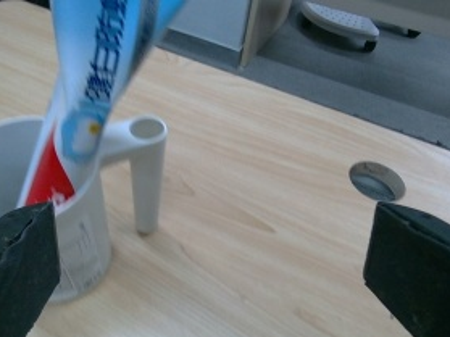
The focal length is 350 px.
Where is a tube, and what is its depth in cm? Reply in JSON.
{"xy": [83, 89], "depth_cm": 13.2}
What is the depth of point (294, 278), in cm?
25.0
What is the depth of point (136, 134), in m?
0.200
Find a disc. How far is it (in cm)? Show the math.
Position in the image: (376, 178)
Edges: (350, 168), (404, 195)
Size in pixels = sqrt((404 - 350)**2 + (195 - 168)**2) = 60 px
Real size ~ 5.2 cm
Distance = focal length * real size / size in pixels = 350 * 5.2 / 60 = 30.3 cm
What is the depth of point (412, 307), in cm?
7.6
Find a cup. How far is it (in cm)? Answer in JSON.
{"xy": [84, 249], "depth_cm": 19.5}
